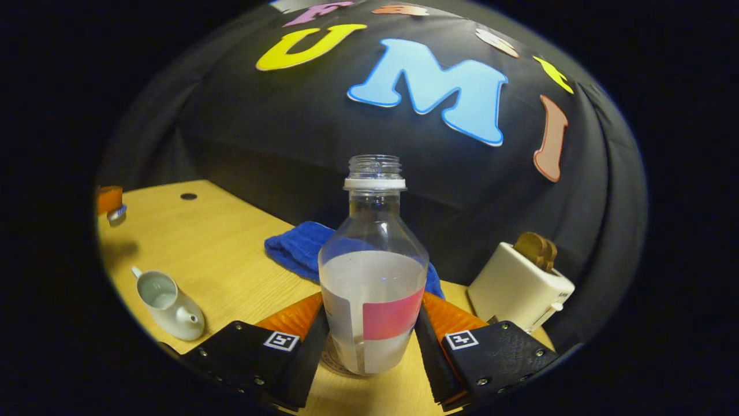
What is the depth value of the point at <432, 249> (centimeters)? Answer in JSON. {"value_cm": 38.4}
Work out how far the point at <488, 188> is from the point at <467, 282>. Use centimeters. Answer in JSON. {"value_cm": 27.2}
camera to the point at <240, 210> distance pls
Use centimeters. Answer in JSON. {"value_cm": 39.8}
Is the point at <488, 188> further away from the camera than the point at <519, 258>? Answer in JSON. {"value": true}
